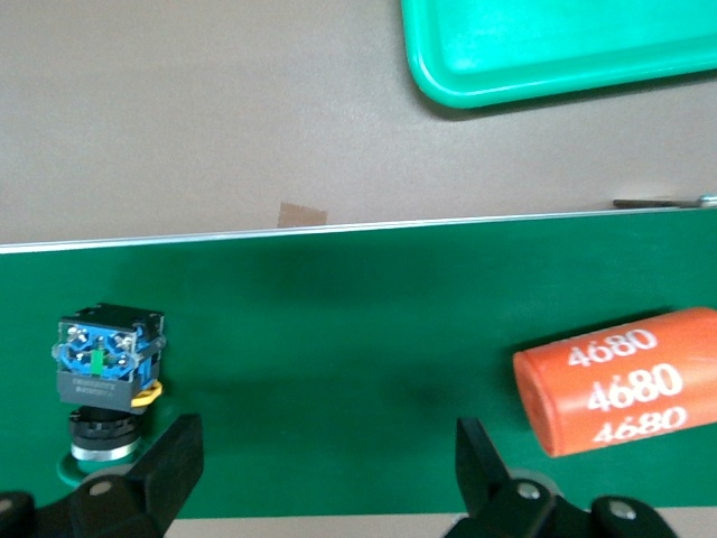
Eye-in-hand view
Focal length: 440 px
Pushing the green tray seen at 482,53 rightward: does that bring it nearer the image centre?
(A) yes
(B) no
B
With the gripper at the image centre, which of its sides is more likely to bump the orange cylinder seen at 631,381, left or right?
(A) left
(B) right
B
